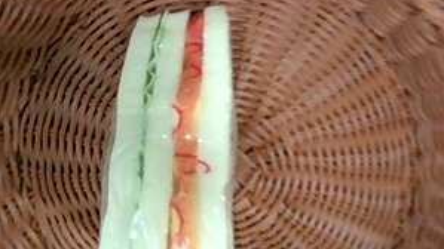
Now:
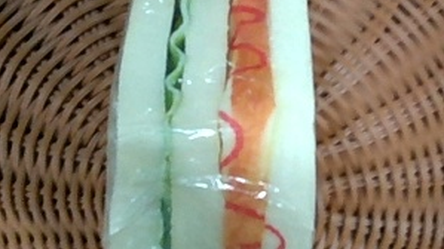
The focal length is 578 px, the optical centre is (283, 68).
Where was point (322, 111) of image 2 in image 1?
[280, 90]
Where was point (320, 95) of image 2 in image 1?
[278, 81]
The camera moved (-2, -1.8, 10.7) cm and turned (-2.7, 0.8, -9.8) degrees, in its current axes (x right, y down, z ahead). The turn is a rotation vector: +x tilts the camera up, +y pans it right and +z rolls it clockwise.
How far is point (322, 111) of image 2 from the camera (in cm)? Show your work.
Same point in image 1: (280, 90)
Lens distortion: small
With the camera's turn undone = (280, 90) rotated by (2.7, -0.8, 9.8) degrees = (271, 61)
Shift in x = 271 - 322 = -51 px
Pixels from centre = 271 - 283 = -12 px
Depth = (focal length * move right - pixels from centre * move ahead) / shift = (578 * (-2) - (-12) * 10.7) / (-51) = (-1156 - (-128.4)) / (-51) = -1027.6 / (-51) = 20.1 cm
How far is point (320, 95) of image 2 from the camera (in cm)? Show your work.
Same point in image 1: (278, 81)
Lens distortion: small
With the camera's turn undone = (278, 81) rotated by (2.7, -0.8, 9.8) degrees = (270, 52)
Shift in x = 270 - 320 = -50 px
Pixels from centre = 270 - 283 = -13 px
Depth = (focal length * move right - pixels from centre * move ahead) / shift = (578 * (-2) - (-13) * 10.7) / (-50) = (-1156 - (-139.1)) / (-50) = -1016.9 / (-50) = 20.3 cm
